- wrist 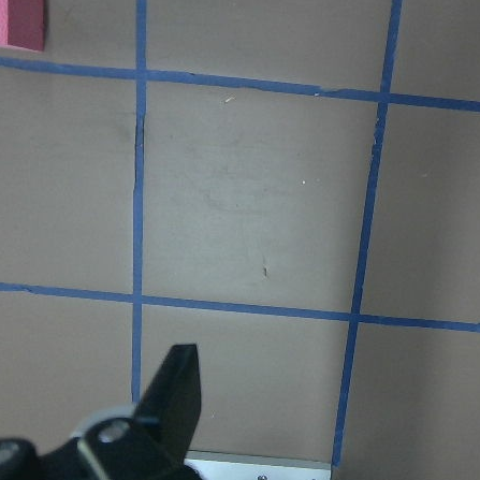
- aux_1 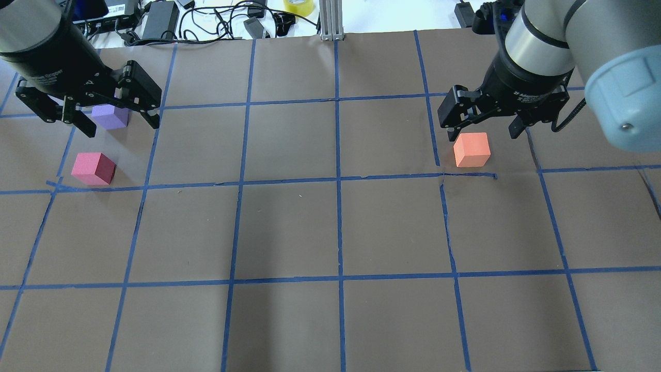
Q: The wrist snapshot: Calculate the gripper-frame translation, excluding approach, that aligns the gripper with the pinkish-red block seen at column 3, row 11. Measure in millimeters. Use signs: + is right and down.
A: (-280, -164)
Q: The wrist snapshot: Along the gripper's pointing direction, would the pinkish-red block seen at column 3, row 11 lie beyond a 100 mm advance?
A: Yes
